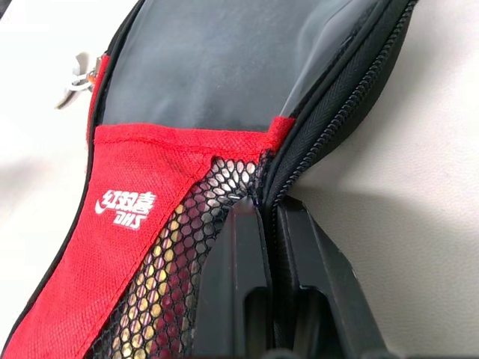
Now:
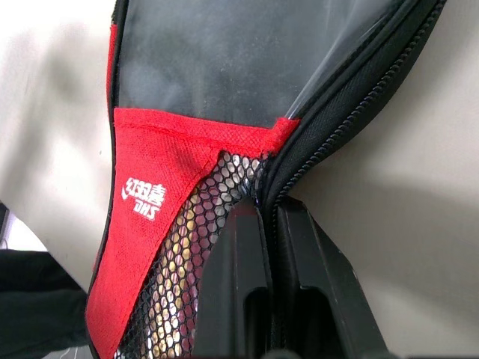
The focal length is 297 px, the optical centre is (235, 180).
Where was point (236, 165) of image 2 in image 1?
moved
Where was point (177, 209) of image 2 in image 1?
moved
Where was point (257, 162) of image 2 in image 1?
moved
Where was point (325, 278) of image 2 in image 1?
on the gripper
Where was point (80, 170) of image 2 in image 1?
out of view
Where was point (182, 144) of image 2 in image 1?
moved
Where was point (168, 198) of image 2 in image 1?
moved
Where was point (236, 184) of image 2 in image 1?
moved
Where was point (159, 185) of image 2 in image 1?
moved
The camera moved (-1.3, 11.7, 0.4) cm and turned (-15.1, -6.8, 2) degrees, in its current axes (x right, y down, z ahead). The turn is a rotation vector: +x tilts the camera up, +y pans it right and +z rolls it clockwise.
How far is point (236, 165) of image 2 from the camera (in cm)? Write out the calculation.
Same point in image 1: it moved, so can't triangulate
Depth ~ 9.3 cm
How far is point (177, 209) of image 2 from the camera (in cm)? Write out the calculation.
Same point in image 1: it moved, so can't triangulate
Depth ~ 10.5 cm
